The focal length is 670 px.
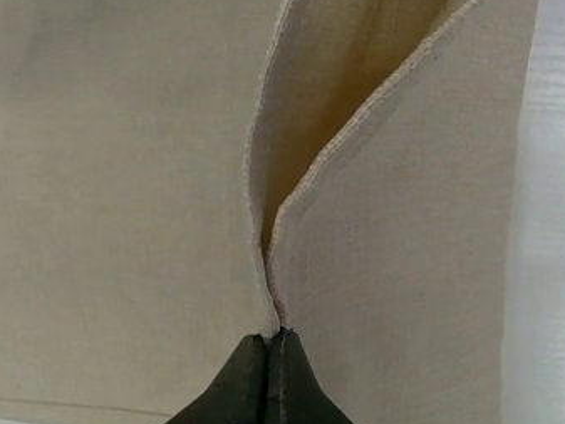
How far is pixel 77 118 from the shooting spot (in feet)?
0.943

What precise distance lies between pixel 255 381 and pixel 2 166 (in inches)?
9.11

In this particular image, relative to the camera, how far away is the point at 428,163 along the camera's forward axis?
0.209 meters

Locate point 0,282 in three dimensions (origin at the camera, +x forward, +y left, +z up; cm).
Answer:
(31.0, 13.2, -3.3)

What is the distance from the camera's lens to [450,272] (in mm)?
223

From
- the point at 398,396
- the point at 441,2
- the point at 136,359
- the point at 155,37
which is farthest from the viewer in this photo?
the point at 136,359

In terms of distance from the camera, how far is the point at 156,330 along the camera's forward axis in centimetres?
29.1

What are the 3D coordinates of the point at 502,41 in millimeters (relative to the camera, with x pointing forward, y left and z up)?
(211, -69, 54)

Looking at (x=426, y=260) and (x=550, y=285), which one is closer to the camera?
(x=426, y=260)

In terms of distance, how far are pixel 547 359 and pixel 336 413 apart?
0.183 m

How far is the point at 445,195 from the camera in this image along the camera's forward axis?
0.705 ft

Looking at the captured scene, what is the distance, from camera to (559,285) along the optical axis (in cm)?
24.4

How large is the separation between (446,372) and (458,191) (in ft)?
0.215

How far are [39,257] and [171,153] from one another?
0.271 feet

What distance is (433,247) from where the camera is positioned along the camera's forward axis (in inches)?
8.57

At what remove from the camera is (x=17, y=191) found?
11.82 inches

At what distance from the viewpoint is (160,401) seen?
0.970 feet

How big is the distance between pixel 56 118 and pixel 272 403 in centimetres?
22.3

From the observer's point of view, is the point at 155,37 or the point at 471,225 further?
the point at 155,37

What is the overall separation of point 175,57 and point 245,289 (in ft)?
0.321

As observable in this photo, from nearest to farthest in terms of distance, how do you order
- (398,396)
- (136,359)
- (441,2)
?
(441,2) < (398,396) < (136,359)

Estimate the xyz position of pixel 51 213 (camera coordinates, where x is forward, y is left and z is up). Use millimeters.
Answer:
(298, 103, -1)

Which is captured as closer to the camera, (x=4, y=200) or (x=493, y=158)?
(x=493, y=158)
